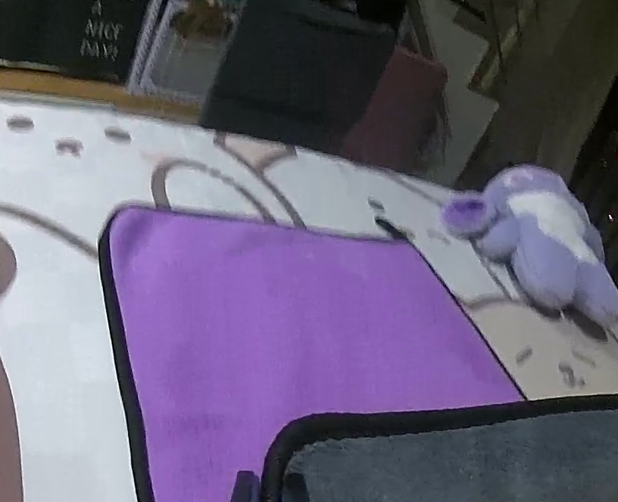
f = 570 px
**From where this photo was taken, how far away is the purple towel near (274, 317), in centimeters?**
Roughly 34.7 cm.

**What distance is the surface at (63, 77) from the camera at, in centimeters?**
About 187.4 cm from the camera.

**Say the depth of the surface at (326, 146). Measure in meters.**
1.383 m or so.

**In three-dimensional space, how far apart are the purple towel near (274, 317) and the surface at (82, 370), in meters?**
My estimate is 0.128 m.

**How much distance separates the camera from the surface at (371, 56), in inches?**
Somewhere near 49.9 in.

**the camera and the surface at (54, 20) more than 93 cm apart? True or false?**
true

